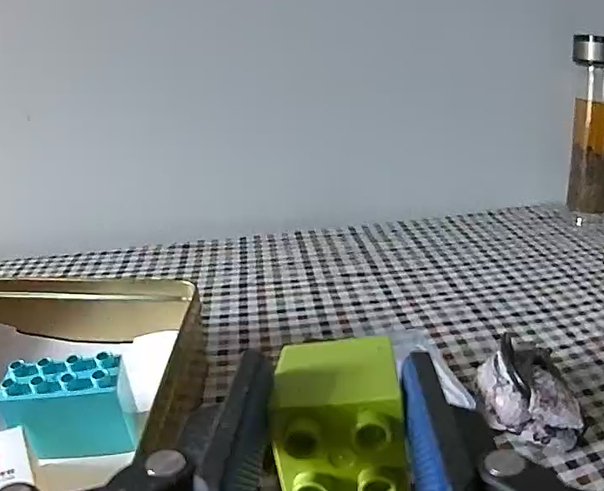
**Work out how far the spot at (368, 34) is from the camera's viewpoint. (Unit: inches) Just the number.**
18.5

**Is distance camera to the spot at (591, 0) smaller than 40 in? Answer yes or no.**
yes

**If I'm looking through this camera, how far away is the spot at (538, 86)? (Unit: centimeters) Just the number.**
51.9

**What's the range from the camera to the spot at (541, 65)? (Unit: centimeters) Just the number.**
51.0

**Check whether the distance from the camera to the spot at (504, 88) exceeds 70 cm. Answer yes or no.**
no

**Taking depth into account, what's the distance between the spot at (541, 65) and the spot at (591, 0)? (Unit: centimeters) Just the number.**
11.8

